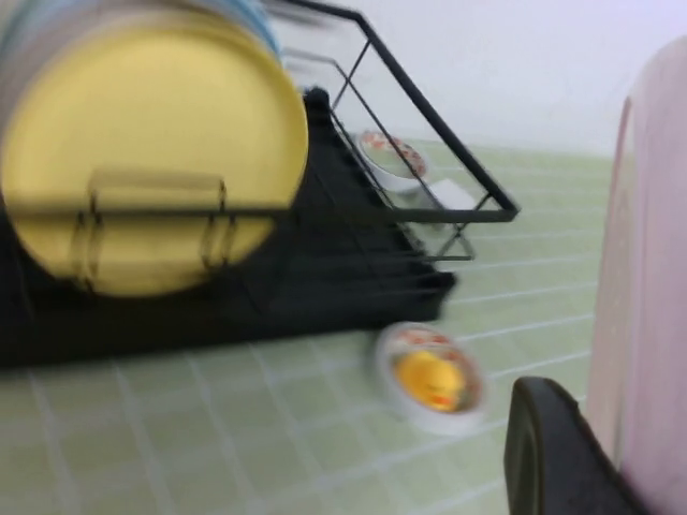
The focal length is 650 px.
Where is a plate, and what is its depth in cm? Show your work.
Location: (156, 115)
Endpoints: (32, 255), (264, 51)
Span in the image = sqrt((264 - 32)^2 + (255 - 51)^2) = 309 px
Actual span ≈ 18.7 cm
Depth = focal length * actual span / span in the image = 650 * 18.7 / 309 = 39.3 cm
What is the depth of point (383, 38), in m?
0.716
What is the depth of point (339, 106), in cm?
78.0
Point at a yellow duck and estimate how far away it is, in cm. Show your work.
Location: (433, 381)
Endpoints: (398, 362), (459, 395)
Span in the image = sqrt((459 - 398)^2 + (395 - 362)^2) = 69 px
Actual span ≈ 5.4 cm
Depth = focal length * actual span / span in the image = 650 * 5.4 / 69 = 50.9 cm
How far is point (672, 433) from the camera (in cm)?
9.7
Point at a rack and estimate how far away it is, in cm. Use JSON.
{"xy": [341, 263], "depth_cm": 56.3}
